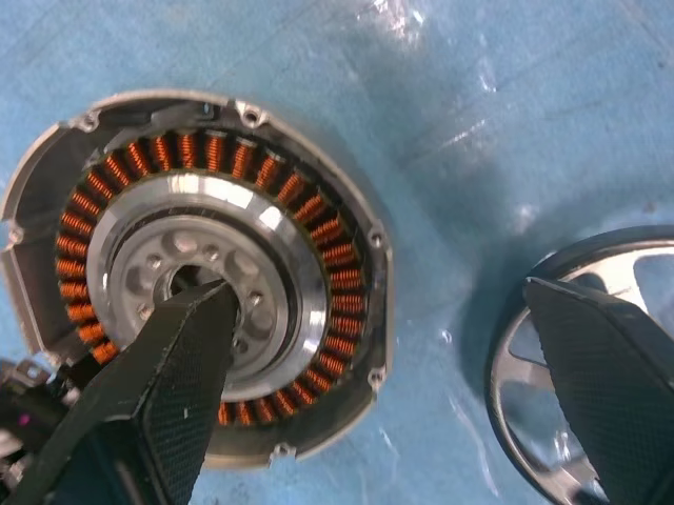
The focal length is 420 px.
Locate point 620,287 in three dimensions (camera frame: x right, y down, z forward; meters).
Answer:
(0.077, 0.009, 0.112)

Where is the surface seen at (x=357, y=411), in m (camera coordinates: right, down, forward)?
(0.005, 0.040, 0.106)

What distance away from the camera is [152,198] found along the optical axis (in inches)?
3.67

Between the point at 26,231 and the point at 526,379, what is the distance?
138mm

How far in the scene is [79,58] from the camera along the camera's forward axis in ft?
0.367

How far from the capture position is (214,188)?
0.092 metres

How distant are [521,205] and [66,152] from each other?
0.114 meters

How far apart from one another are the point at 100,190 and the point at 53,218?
0.015 metres

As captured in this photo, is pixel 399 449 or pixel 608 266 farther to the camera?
pixel 399 449

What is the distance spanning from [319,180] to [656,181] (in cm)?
9.1

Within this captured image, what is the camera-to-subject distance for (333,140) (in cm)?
11.4

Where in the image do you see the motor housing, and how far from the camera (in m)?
(315, 225), 0.096 m

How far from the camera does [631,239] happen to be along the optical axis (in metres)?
0.110

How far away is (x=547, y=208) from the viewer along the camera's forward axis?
11.5 cm

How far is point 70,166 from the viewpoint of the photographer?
9.3cm

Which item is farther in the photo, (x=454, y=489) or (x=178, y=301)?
(x=454, y=489)

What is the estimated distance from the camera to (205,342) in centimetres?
8.3

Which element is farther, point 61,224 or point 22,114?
point 22,114
